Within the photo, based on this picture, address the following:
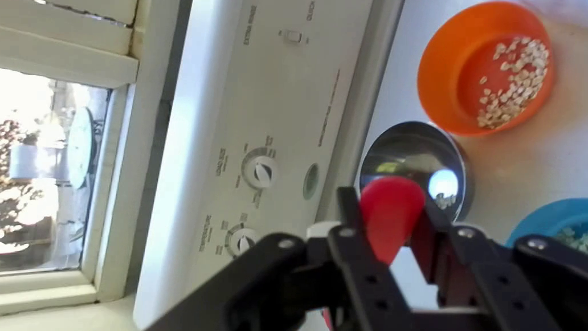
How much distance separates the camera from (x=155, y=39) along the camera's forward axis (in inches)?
25.84

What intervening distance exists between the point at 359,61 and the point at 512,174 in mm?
235

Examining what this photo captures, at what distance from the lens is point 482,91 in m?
0.399

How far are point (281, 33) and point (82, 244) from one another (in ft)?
1.707

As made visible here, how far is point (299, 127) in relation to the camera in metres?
0.510

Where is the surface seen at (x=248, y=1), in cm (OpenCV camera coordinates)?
(-5.1, -18.1, 46.7)

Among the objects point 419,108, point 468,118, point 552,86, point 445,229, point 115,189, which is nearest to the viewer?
point 445,229

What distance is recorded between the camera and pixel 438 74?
0.413 meters

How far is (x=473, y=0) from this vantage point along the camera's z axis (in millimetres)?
424

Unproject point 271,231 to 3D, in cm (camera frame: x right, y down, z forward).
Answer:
(-2.9, 8.4, 53.3)

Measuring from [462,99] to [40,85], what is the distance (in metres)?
0.596

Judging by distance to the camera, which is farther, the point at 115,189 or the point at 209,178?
the point at 115,189

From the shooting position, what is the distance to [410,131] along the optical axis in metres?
0.400

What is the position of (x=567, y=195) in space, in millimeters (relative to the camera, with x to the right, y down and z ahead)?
(227, 25, 341)

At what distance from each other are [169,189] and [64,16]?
296 millimetres

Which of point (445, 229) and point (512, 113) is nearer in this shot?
point (445, 229)

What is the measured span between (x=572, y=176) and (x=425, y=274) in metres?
0.272

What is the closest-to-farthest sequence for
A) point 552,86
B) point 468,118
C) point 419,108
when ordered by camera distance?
point 552,86 → point 468,118 → point 419,108

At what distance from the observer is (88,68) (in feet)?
2.014

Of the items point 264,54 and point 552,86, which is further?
point 264,54

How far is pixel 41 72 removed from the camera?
0.590 m

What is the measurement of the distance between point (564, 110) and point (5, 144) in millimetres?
719

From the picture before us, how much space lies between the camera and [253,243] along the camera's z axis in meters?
0.522
